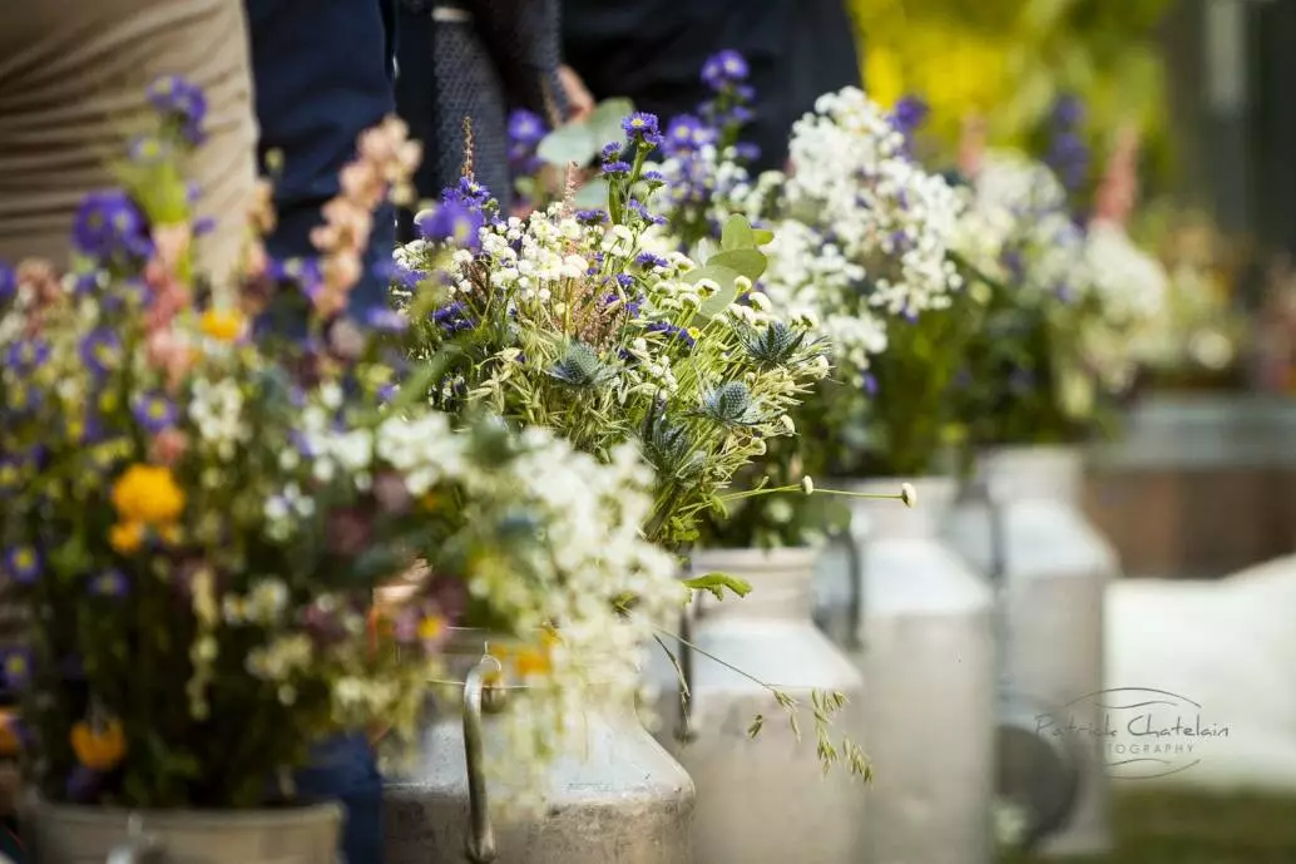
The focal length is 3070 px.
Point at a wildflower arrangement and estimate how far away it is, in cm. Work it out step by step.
Location: (864, 302)
Endpoints: (836, 521), (875, 104)
Size in pixels = √((875 - 836)² + (521 - 104)²) = 419 px
Physical size ≈ 38.2 cm
Depth = focal length × physical size / size in pixels = 3070 × 38.2 / 419 = 279.9 cm
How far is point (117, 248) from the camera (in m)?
1.930
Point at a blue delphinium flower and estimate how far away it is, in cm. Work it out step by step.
Location: (110, 227)
Endpoints: (77, 211), (152, 247)
Size in pixels = √((152 - 77)² + (247 - 211)²) = 83 px
Physical size ≈ 5.2 cm
Depth = focal length × physical size / size in pixels = 3070 × 5.2 / 83 = 192.3 cm
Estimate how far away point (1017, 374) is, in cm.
381.4
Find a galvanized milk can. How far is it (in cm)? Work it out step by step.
Location: (1047, 631)
Endpoints: (1020, 448), (1074, 853)
Size in pixels = √((1074 - 1020)² + (853 - 448)²) = 409 px
Physical size ≈ 47.1 cm
Depth = focal length × physical size / size in pixels = 3070 × 47.1 / 409 = 353.5 cm
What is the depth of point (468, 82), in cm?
284.0
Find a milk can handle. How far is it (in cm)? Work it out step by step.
Location: (478, 775)
Endpoints: (471, 671), (483, 863)
Size in pixels = √((483 - 471)² + (863 - 671)²) = 192 px
Physical size ≈ 13.5 cm
Depth = focal length × physical size / size in pixels = 3070 × 13.5 / 192 = 215.9 cm
